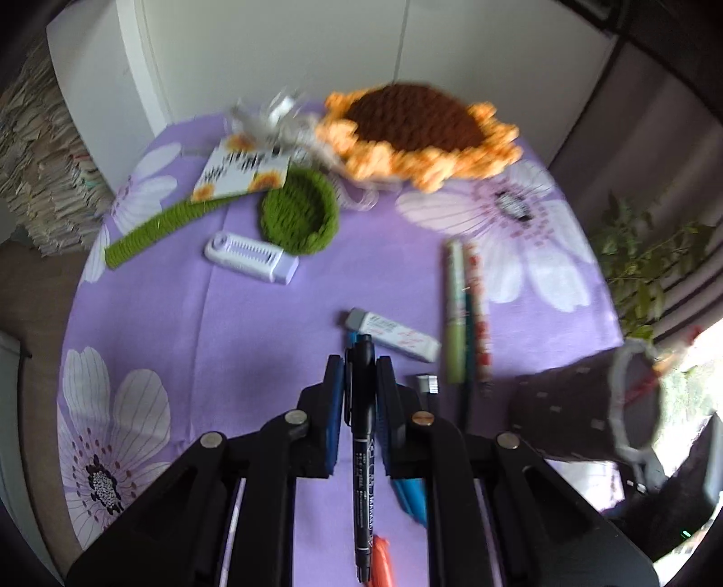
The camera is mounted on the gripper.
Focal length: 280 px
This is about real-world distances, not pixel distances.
A straight line from pixel [132, 256] to pixel [574, 272] would be 0.445 meters long.
The range from the camera to pixel [397, 375] is 0.175 meters.
The distance of pixel [387, 103] from pixel [397, 375] is about 0.221 meters.
Comparing how far pixel [579, 187] and pixel [387, 103] are from the camera, the nearer is pixel [387, 103].
For pixel [574, 272] versus pixel [132, 256], closer to the camera is pixel [132, 256].
The distance between the lens and pixel [349, 337] is 0.184 meters.
The distance from the camera to pixel [135, 191] is 0.231 meters.
